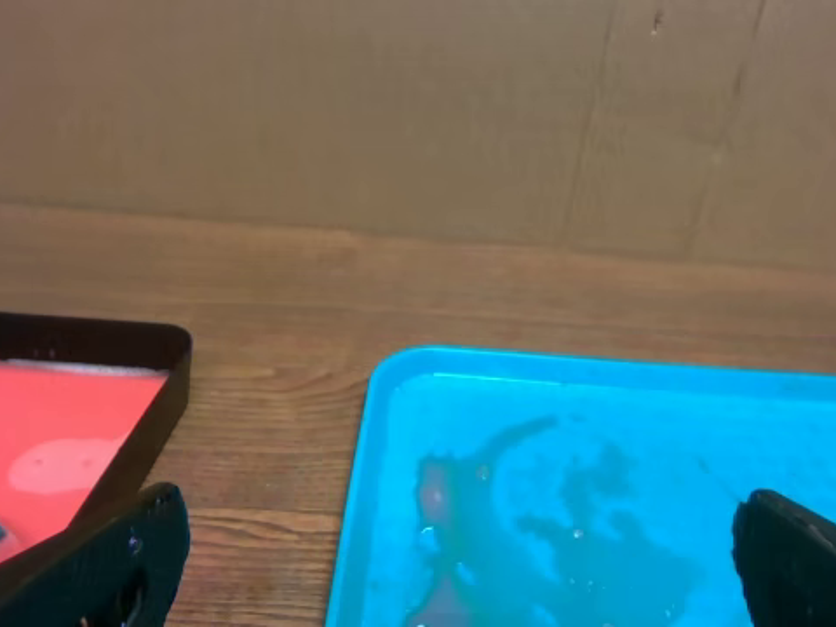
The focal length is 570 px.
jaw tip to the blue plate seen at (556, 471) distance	9.9 inches
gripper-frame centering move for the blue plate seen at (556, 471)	right by 2.2 inches, down by 6.2 inches
